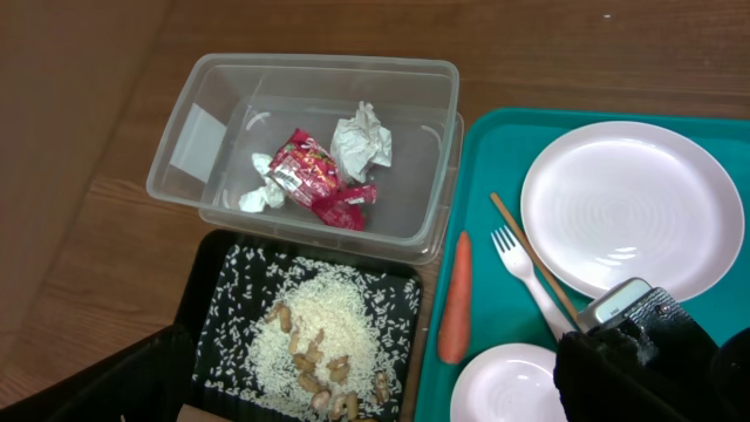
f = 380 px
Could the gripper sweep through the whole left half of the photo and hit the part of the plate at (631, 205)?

no

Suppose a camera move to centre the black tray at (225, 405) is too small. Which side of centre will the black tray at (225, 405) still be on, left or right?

left

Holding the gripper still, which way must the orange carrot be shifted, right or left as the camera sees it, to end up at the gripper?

left

